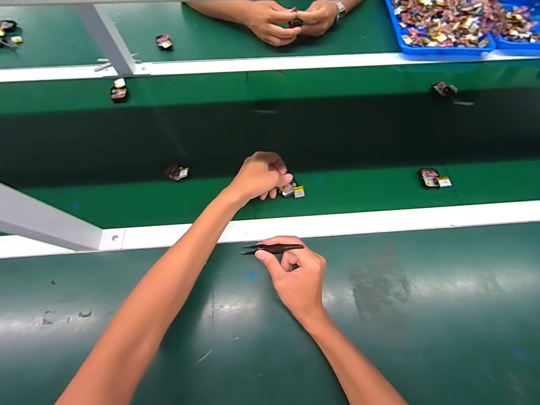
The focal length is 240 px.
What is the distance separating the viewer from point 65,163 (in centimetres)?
52.0

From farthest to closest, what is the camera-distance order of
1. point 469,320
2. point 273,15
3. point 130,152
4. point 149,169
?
point 149,169, point 130,152, point 273,15, point 469,320

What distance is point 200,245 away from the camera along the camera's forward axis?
1.087 feet

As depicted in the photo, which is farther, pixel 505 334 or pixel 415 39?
pixel 415 39

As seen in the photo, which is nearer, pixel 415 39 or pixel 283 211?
pixel 283 211

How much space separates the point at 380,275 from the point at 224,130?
2.311 ft

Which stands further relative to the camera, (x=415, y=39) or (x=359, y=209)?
(x=415, y=39)

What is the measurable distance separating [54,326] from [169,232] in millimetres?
223

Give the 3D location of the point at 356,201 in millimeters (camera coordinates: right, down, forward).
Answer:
(172, -2, 477)

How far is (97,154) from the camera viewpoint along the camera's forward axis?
567 mm

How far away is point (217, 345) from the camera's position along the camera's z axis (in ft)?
1.238

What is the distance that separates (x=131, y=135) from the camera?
62.7 centimetres

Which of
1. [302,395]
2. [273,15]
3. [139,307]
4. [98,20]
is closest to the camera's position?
[139,307]

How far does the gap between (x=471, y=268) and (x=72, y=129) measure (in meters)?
0.847

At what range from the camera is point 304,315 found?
0.345 metres

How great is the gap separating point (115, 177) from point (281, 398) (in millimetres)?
606

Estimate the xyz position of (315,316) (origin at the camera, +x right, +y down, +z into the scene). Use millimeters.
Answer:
(66, 165, 347)

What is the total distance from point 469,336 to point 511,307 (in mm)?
97

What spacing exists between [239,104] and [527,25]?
832 mm

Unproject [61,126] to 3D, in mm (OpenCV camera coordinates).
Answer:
(-443, -160, 510)

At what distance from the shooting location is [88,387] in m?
0.232

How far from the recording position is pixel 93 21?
481 millimetres

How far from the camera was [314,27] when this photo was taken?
2.013ft
